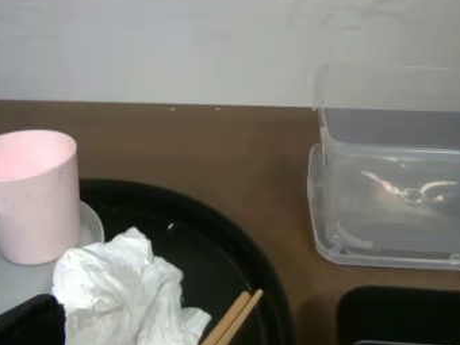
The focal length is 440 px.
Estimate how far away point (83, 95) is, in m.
0.63
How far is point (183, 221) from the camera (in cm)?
37.9
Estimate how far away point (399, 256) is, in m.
0.35
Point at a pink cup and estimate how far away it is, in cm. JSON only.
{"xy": [41, 213], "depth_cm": 30.5}
